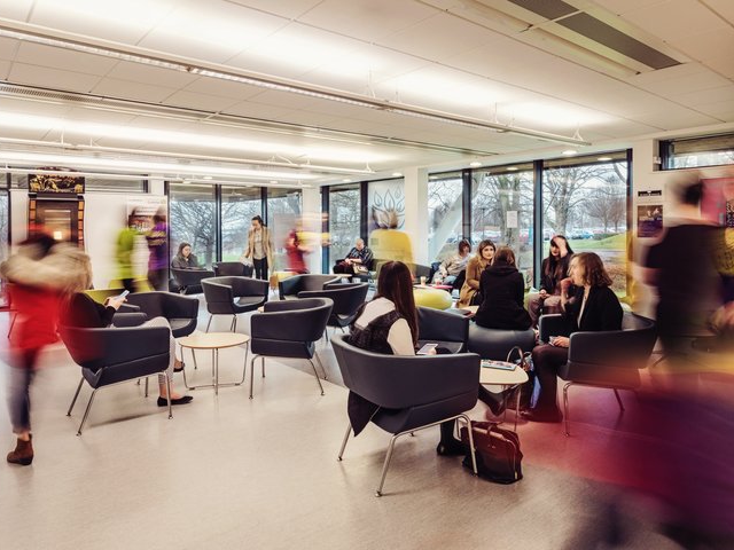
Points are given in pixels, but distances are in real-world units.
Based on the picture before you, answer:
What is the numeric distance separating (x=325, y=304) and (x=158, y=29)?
291 cm

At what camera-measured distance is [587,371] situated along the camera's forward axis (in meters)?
4.05

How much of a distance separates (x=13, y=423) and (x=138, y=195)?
768cm

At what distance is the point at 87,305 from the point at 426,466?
276 cm

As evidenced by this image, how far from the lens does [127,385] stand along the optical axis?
5.25m

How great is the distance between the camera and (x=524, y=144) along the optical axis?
8908 millimetres

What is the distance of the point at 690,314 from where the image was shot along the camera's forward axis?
238 centimetres

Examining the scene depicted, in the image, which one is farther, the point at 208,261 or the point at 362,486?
the point at 208,261

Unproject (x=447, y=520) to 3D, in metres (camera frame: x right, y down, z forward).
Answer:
(0.42, 1.28, 2.79)

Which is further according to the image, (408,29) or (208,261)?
(208,261)

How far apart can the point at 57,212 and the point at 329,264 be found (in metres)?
7.46

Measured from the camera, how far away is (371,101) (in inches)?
196

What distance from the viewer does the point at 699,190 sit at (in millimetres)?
2368

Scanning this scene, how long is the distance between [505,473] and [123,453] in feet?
8.31

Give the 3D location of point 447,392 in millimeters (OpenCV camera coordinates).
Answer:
(482, 703, 3203)

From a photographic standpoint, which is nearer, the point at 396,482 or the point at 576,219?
the point at 396,482

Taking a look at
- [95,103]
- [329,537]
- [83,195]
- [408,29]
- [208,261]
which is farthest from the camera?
[208,261]

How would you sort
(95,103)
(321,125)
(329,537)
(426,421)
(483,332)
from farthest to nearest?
1. (321,125)
2. (95,103)
3. (483,332)
4. (426,421)
5. (329,537)

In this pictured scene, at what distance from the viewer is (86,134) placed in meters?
7.70

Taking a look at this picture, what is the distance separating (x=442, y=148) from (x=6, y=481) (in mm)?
7671

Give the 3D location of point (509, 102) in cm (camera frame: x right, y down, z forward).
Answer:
(162, -196, 611)

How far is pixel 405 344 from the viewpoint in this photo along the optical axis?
129 inches

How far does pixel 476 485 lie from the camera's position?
3.18 metres
